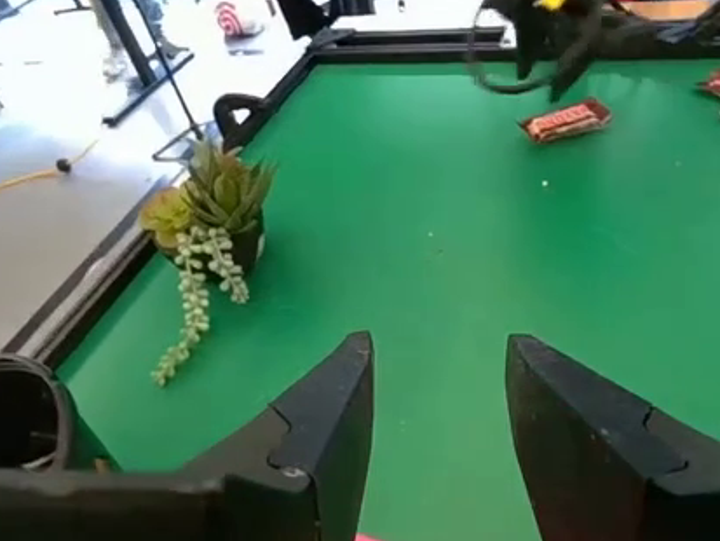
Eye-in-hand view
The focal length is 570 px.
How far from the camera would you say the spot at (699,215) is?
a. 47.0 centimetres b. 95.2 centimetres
a.
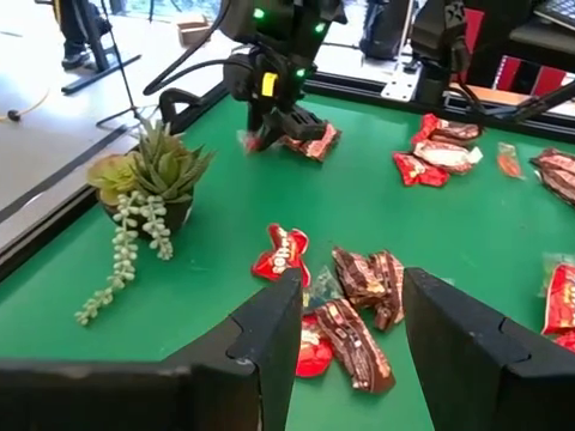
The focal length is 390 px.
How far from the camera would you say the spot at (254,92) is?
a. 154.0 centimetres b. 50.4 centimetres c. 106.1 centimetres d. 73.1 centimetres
b.
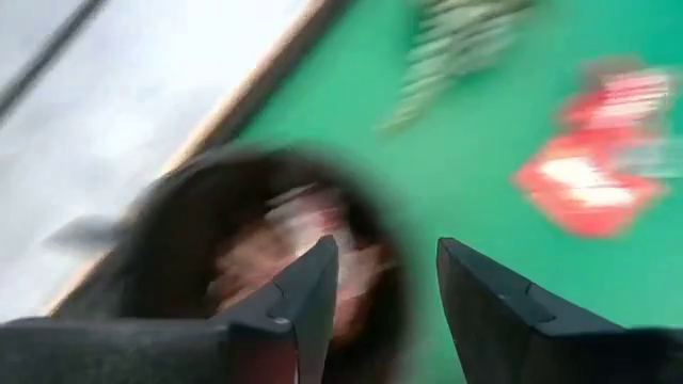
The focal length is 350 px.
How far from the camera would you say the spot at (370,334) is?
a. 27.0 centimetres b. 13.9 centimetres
a.
